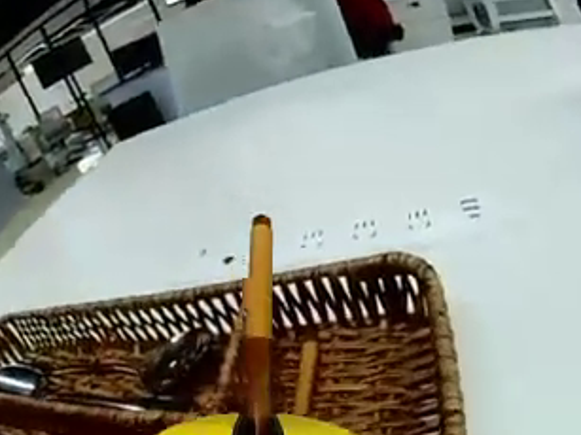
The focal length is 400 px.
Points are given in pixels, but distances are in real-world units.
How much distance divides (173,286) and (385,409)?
21.3 centimetres

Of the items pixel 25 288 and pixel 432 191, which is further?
pixel 25 288

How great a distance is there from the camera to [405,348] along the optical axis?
0.653ft

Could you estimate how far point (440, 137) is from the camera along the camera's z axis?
1.285ft

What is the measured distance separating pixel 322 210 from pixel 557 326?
218mm

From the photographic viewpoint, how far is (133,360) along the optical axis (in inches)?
9.99

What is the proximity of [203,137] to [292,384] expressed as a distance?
56.7 centimetres

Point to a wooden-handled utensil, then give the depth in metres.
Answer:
[258, 318], 0.119 metres

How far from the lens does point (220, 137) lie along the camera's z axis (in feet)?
2.148

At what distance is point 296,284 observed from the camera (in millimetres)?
212

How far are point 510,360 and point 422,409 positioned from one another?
2.09 inches

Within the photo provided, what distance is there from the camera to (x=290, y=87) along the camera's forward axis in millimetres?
795

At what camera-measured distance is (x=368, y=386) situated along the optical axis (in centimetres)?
18.7

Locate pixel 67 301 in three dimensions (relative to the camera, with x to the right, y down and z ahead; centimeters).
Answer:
(-22.8, 8.4, 35.9)

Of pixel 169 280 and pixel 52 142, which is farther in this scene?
pixel 52 142

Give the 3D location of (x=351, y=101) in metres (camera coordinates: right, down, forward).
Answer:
(0.093, -0.176, 0.586)

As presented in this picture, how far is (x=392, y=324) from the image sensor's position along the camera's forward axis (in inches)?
8.54
